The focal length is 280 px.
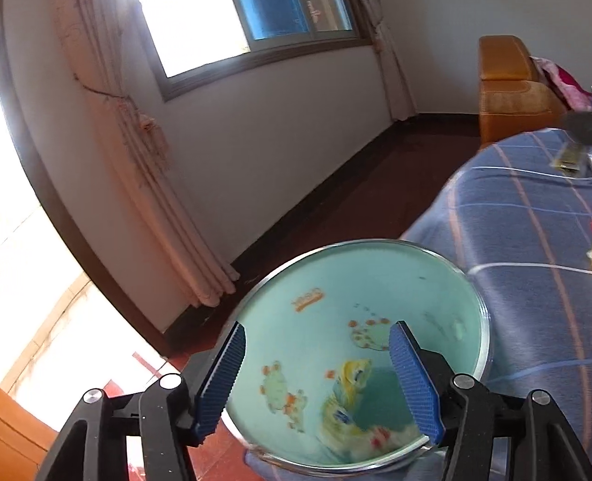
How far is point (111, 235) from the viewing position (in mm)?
828

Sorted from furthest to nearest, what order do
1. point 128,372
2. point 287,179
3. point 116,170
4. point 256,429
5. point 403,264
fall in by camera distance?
1. point 287,179
2. point 128,372
3. point 116,170
4. point 403,264
5. point 256,429

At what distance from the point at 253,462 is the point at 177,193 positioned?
2.706ft

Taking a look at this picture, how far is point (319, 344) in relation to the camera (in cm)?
34.2

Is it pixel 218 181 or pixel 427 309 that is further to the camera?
pixel 218 181

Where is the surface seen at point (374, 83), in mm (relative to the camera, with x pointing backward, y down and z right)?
(-2008, -1290, 617)

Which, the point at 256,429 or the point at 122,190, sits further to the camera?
the point at 122,190

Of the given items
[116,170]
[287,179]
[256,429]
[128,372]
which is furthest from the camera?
[287,179]

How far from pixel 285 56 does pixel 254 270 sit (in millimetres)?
1132

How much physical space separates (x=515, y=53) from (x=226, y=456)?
2.04 metres

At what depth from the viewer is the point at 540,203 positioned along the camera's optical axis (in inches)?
8.85

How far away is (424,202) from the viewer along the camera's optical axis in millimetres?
1398

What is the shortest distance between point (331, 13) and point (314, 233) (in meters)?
1.74

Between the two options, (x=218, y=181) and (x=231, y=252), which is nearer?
(x=218, y=181)

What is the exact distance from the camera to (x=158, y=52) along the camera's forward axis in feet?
2.66

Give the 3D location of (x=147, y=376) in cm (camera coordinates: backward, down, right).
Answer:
(-102.9, 58.5, -66.6)

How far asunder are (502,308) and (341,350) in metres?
0.24

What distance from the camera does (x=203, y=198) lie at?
1.12m

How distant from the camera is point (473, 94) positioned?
6.211 ft

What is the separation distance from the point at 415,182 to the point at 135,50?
159.1 centimetres

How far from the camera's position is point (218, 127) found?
1.11 meters

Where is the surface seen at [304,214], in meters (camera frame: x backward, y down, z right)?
(-1.588, -0.147, 0.046)

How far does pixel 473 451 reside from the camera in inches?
1.61
